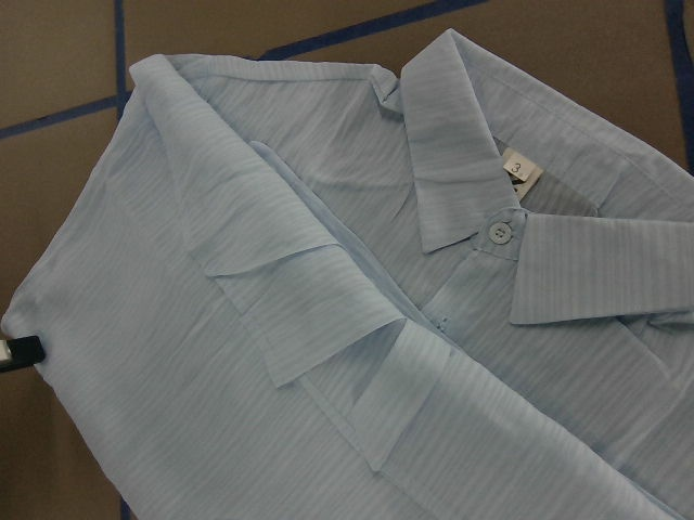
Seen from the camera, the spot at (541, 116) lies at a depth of 291mm.
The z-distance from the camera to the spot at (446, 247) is 301mm.
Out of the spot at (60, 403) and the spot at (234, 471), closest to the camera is the spot at (234, 471).
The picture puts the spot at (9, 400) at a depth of 421mm.
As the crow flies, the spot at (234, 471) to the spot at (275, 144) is 226mm.
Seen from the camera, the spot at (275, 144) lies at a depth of 354mm.
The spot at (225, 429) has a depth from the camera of 341mm.
